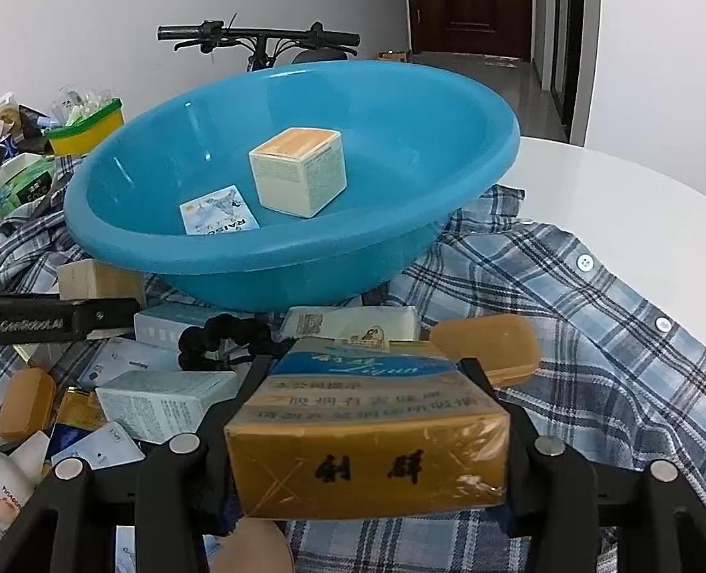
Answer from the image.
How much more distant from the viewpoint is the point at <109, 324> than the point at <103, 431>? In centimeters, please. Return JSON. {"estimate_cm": 5.2}
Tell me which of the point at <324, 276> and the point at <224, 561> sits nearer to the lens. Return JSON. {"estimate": "point at <224, 561>"}
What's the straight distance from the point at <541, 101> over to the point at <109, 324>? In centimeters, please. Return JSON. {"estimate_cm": 305.8}
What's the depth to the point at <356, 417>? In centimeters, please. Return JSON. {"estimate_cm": 7.5}
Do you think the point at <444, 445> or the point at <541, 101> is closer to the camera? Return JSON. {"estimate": "point at <444, 445>"}
